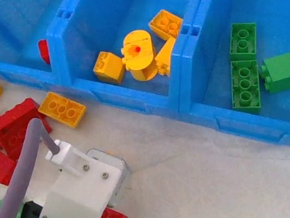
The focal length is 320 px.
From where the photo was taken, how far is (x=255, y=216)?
1.140ft

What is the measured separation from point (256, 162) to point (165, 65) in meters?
0.16

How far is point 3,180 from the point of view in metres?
0.40

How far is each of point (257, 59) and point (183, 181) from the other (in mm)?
186

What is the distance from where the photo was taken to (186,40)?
0.33 meters

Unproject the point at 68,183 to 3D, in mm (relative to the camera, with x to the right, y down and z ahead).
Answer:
(-66, 64, 278)

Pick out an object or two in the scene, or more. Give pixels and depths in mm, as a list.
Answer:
- blue bin (123, 96): 383 mm

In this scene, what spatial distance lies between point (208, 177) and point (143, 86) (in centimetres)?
15.1

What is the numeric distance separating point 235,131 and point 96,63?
204mm

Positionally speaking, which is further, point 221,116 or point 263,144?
point 263,144

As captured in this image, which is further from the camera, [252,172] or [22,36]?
[22,36]

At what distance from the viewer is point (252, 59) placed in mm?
410

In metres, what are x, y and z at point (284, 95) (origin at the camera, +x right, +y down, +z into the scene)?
(0.171, -0.017, 0.395)

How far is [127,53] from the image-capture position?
433 mm

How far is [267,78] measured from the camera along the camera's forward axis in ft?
1.24

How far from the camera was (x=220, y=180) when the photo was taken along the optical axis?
372 mm

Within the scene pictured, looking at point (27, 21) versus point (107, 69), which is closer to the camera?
point (107, 69)

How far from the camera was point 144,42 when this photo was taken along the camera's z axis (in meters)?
0.43
